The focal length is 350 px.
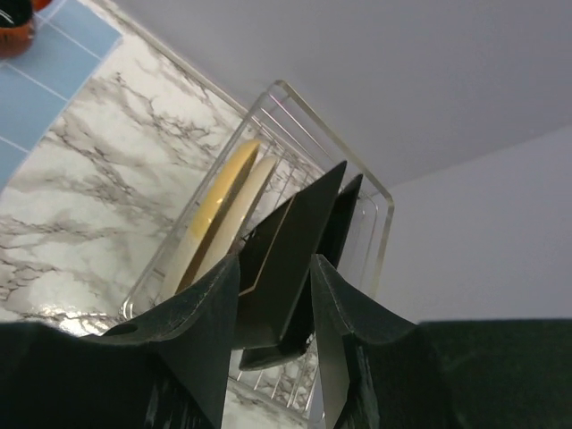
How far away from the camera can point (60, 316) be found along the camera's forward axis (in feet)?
1.208

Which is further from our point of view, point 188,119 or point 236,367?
point 188,119

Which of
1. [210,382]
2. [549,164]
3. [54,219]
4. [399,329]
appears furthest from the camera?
[549,164]

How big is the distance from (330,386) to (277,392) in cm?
48.5

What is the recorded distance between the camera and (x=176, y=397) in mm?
67

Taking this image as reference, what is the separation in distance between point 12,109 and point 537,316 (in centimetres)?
64.7

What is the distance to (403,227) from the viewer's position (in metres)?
0.640

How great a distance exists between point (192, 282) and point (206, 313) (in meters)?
0.235

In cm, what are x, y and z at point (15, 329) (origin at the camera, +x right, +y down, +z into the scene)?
(-2.7, 1.1, 3.5)

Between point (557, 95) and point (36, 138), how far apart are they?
64.4cm

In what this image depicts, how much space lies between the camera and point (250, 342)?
0.993 feet

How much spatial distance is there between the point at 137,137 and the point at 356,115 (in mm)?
336

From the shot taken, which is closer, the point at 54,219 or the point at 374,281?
the point at 54,219

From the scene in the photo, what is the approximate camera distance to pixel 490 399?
30mm

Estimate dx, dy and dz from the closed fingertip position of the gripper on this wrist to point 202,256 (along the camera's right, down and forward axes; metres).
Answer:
(-0.068, 0.015, 0.154)

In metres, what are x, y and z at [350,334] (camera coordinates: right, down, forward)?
(0.012, 0.023, 0.068)

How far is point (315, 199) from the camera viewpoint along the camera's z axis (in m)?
0.358

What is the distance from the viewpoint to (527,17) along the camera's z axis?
0.384 m

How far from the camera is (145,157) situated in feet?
1.550

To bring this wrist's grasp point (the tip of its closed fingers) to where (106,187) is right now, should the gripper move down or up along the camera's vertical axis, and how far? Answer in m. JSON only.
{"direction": "up", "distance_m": 0.056}

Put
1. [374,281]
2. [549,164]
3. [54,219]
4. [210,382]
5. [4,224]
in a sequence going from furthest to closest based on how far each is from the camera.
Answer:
1. [374,281]
2. [549,164]
3. [54,219]
4. [4,224]
5. [210,382]

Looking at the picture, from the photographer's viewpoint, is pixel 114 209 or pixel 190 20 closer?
pixel 114 209

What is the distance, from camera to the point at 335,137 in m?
0.577

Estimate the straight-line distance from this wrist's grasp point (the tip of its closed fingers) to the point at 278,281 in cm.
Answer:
16.6

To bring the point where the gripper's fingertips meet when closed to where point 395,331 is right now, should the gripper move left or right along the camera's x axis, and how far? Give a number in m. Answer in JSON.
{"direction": "right", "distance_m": 0.028}

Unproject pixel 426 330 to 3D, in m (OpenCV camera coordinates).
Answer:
(0.013, 0.011, 0.034)

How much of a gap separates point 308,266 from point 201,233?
9.5 cm
